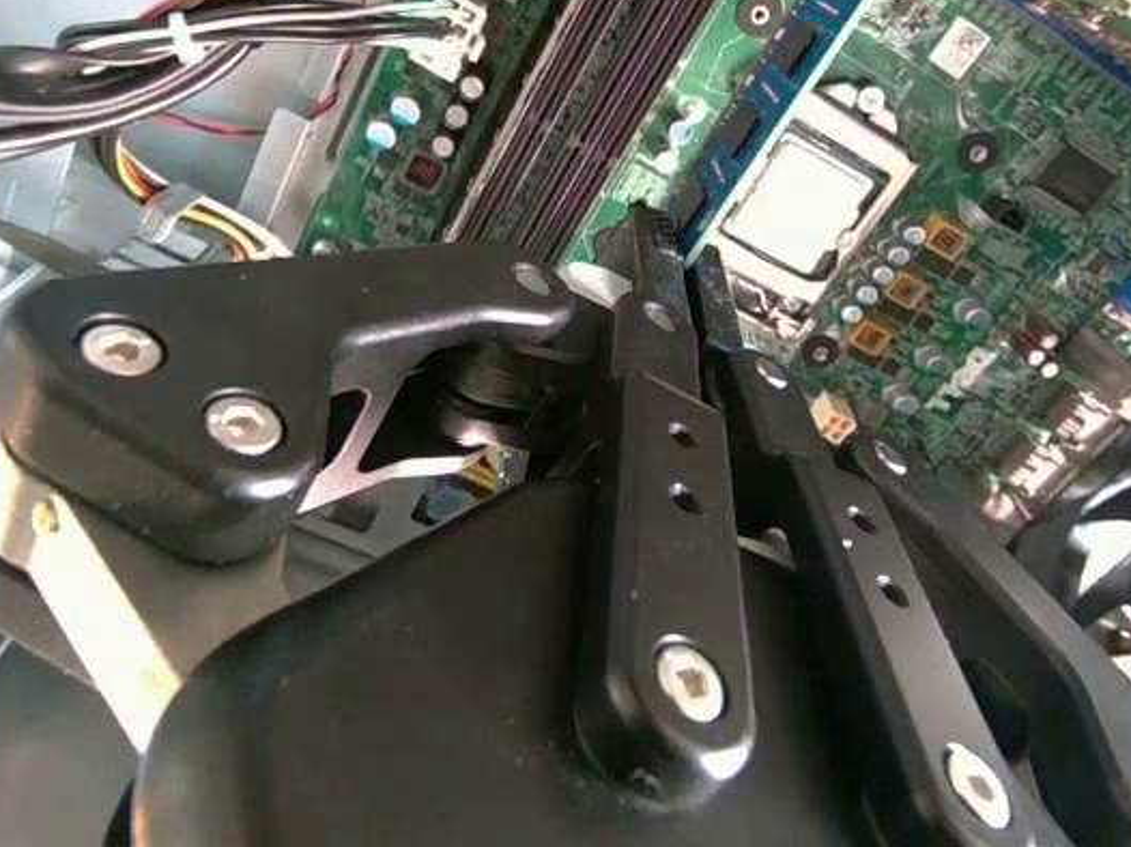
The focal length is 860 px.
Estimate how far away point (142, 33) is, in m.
0.165
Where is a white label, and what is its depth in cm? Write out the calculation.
Location: (966, 39)
Endpoints: (944, 69), (975, 26)
Apparent size = √((975 − 944)² + (69 − 26)²) = 53 px
True size ≈ 1.3 cm
Depth = focal length × true size ÷ apparent size = 860 × 1.3 ÷ 53 = 21.1 cm
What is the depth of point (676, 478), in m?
0.089
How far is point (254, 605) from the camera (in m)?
0.071
